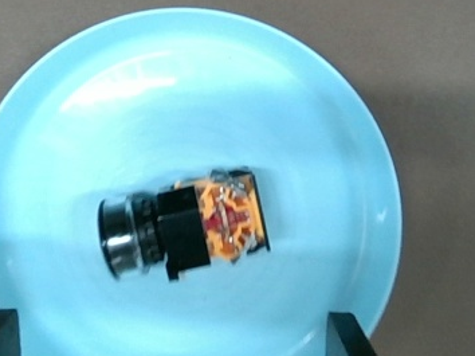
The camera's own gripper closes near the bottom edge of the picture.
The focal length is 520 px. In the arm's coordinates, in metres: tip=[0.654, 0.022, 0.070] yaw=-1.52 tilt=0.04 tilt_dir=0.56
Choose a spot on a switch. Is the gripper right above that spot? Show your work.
Switch: at (199, 229)
Where the gripper would land: (186, 272)
Offset right in the picture ≈ 0.007 m
Offset up in the picture ≈ 0.026 m
Picture right, in the arm's axes = (cos(yaw), sin(yaw)) = (cos(-1.52), sin(-1.52)) = (0.051, -0.999)
Picture up, in the arm's axes = (-sin(yaw), cos(yaw)) = (0.999, 0.051)
Move = offset right * picture right + offset up * picture up = 0.007 * (0.051, -0.999) + 0.026 * (0.999, 0.051) = (0.026, -0.006) m
New position = tip + move = (0.654, 0.022) + (0.026, -0.006) = (0.680, 0.016) m
Distance to move = sqrt(0.026^2 + (-0.006)^2) = 0.027 m
Lined up (within 0.02 m)? 0.027 >= 0.02, so no
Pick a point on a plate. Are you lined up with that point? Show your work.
Plate: at (309, 125)
Where the gripper would land: (186, 272)
Offset right in the picture ≈ 0.055 m
Offset up in the picture ≈ 0.066 m
Picture right, in the arm's axes = (cos(yaw), sin(yaw)) = (cos(-1.52), sin(-1.52)) = (0.051, -0.999)
Picture up, in the arm's axes = (-sin(yaw), cos(yaw)) = (0.999, 0.051)
Move = offset right * picture right + offset up * picture up = 0.055 * (0.051, -0.999) + 0.066 * (0.999, 0.051) = (0.069, -0.052) m
New position = tip + move = (0.654, 0.022) + (0.069, -0.052) = (0.723, -0.030) m
Distance to move = sqrt(0.069^2 + (-0.052)^2) = 0.086 m
Lined up (within 0.02 m)? 0.086 >= 0.02, so no
